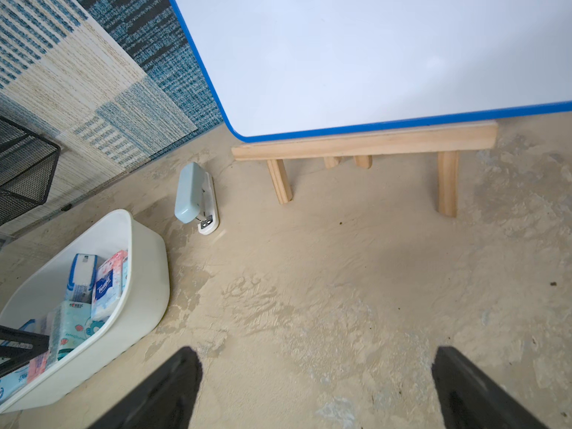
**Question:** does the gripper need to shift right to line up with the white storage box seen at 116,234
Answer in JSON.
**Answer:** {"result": false}

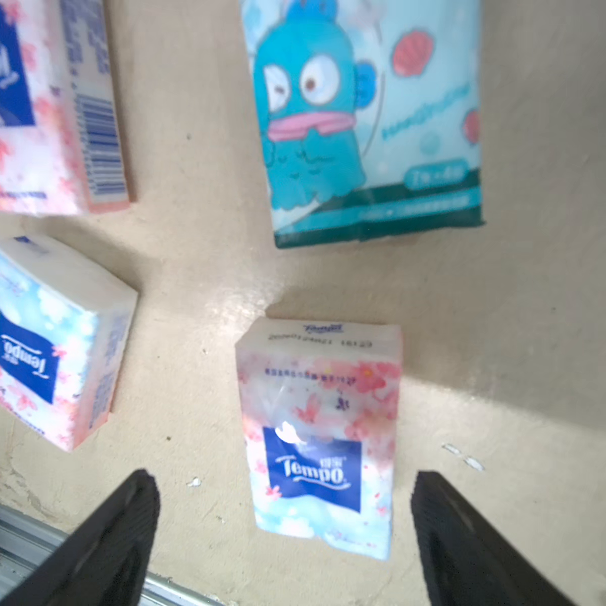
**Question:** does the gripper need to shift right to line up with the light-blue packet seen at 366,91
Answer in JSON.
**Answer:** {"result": true}

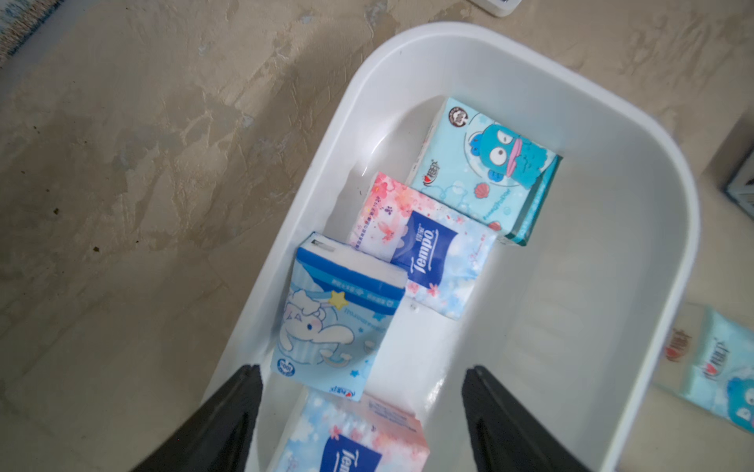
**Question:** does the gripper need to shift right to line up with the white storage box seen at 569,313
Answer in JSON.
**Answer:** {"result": true}

